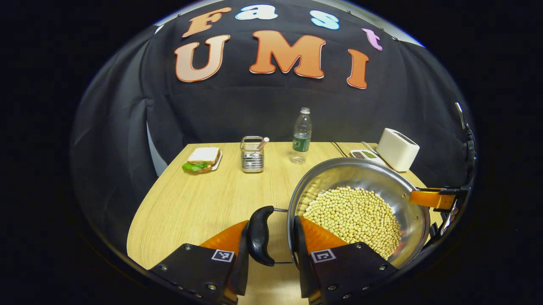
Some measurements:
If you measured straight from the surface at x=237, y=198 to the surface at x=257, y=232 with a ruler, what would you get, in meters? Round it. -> About 0.26 meters, straight-line.
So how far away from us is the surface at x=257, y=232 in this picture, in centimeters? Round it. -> It's 10 centimeters away.
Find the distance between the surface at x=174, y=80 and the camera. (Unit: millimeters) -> That's 490 millimeters.
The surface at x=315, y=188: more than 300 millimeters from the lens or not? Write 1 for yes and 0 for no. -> 0
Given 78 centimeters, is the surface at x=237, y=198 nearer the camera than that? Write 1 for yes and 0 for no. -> 1
